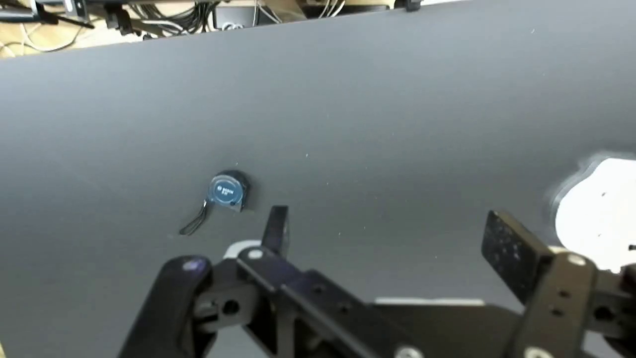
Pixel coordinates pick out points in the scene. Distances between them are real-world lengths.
distance pixel [94, 31] to pixel [3, 65]:
860 mm
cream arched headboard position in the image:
not in view
